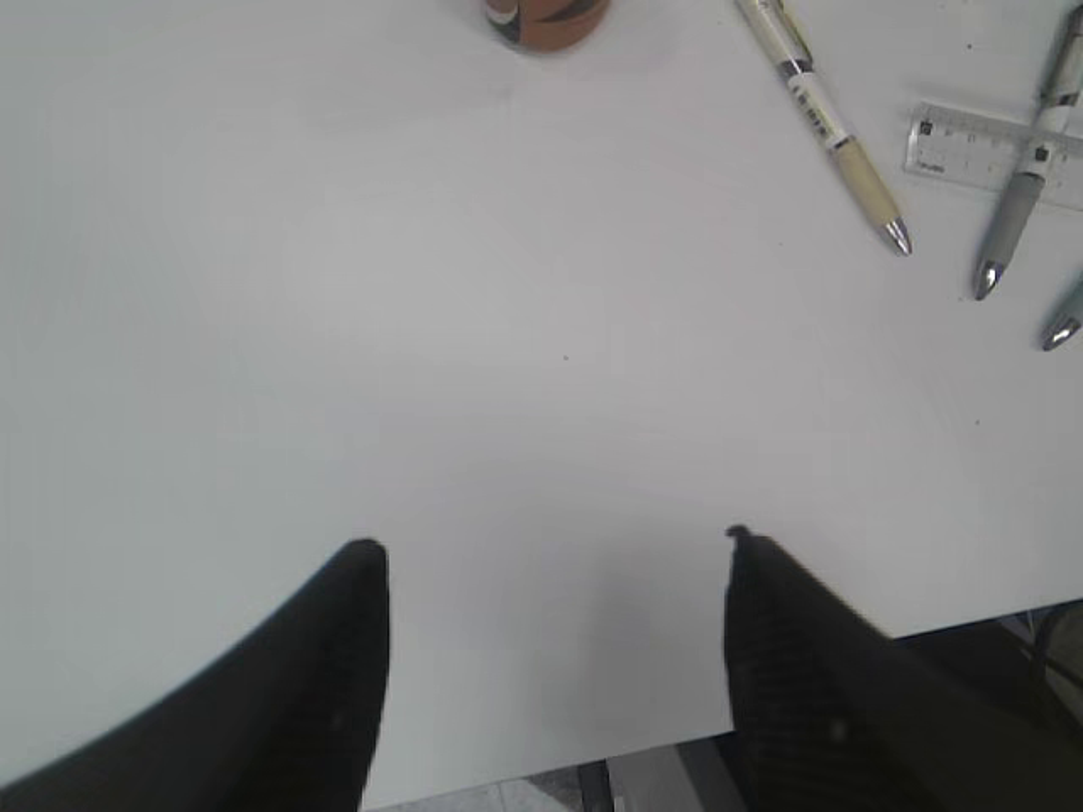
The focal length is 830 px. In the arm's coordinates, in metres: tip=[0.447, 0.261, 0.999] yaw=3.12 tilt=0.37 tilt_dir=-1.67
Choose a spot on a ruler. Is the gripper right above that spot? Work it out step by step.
Ruler: at (960, 148)
Going straight down, the gripper lands at: (536, 452)
Gap right in the image ~ 0.179 m
Gap up in the image ~ 0.130 m
Image right, in the arm's axes = (cos(yaw), sin(yaw)) = (cos(3.12), sin(3.12)) = (-1.000, 0.022)
Image up, in the arm's axes = (-sin(yaw), cos(yaw)) = (-0.022, -1.000)
Move = gap right * image right + gap up * image up = 0.179 * (-1.000, 0.022) + 0.130 * (-0.022, -1.000) = (-0.182, -0.126) m
Target = tip + move = (0.447, 0.261) + (-0.182, -0.126) = (0.265, 0.135) m
Distance to move = sqrt((-0.182)**2 + (-0.126)**2) = 0.221 m
Lined up (within 0.02 m)? 0.221 >= 0.02, so no
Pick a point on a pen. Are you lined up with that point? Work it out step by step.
Pen: at (775, 32)
Going straight down, the gripper lands at: (536, 452)
Gap right in the image ~ 0.098 m
Gap up in the image ~ 0.175 m
Image right, in the arm's axes = (cos(yaw), sin(yaw)) = (cos(3.12), sin(3.12)) = (-1.000, 0.022)
Image up, in the arm's axes = (-sin(yaw), cos(yaw)) = (-0.022, -1.000)
Move = gap right * image right + gap up * image up = 0.098 * (-1.000, 0.022) + 0.175 * (-0.022, -1.000) = (-0.102, -0.173) m
Target = tip + move = (0.447, 0.261) + (-0.102, -0.173) = (0.345, 0.088) m
Distance to move = sqrt((-0.102)**2 + (-0.173)**2) = 0.201 m
Lined up (within 0.02 m)? 0.201 >= 0.02, so no
